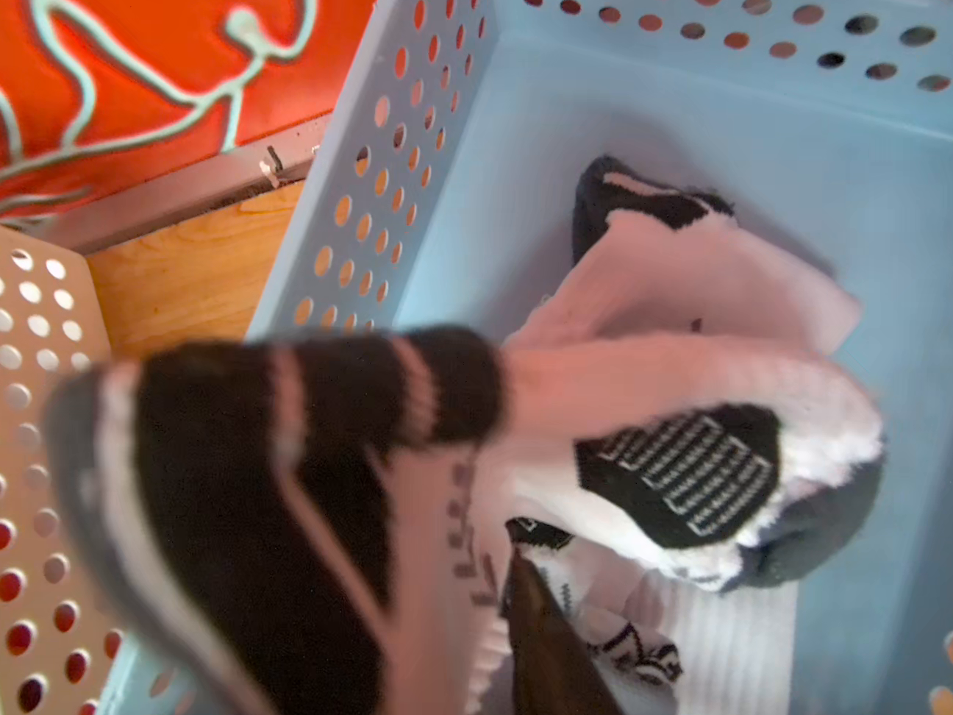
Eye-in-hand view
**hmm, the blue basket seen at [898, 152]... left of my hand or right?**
Right

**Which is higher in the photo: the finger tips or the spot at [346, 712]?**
The finger tips

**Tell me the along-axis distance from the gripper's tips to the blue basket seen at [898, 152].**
11.2 centimetres

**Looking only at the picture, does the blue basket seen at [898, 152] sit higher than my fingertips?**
Yes

